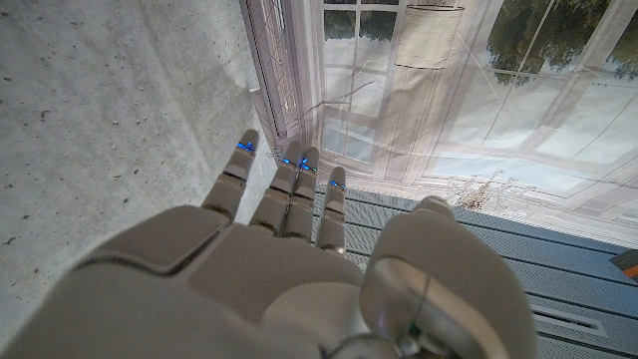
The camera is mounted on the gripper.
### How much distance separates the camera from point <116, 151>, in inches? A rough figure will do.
16 inches

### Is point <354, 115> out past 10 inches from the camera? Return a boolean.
true

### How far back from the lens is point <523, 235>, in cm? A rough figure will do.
151 centimeters

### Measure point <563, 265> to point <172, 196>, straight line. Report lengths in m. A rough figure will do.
2.12 meters

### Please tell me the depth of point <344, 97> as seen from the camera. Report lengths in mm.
641 millimeters

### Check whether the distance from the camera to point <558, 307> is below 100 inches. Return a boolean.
true

